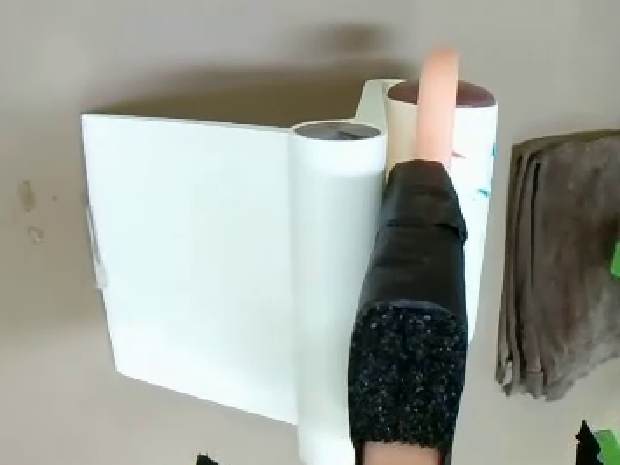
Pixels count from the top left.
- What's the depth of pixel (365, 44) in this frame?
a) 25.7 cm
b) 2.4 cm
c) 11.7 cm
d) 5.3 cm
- a)
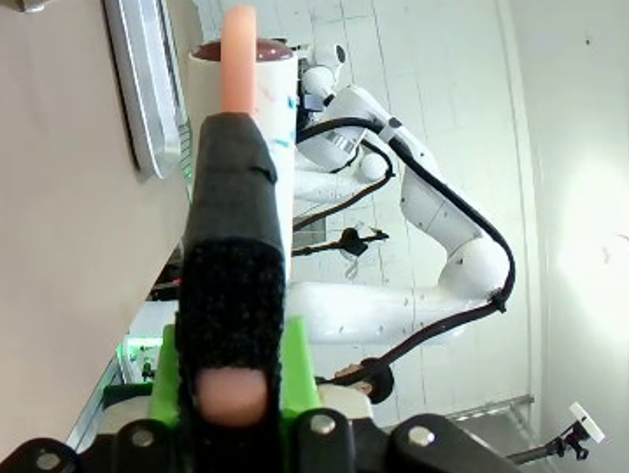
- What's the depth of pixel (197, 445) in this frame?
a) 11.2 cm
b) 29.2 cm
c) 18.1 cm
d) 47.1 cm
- a)
